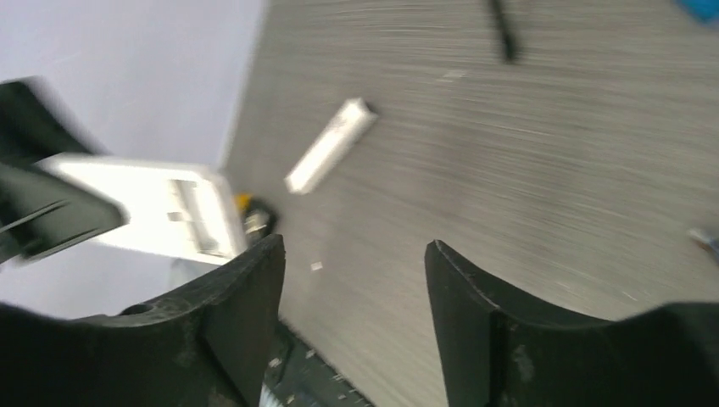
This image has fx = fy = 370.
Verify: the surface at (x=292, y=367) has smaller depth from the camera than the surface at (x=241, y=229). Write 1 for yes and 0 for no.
0

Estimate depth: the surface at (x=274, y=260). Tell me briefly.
About 13 cm.

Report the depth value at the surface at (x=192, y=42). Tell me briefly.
Somewhere near 67 cm.

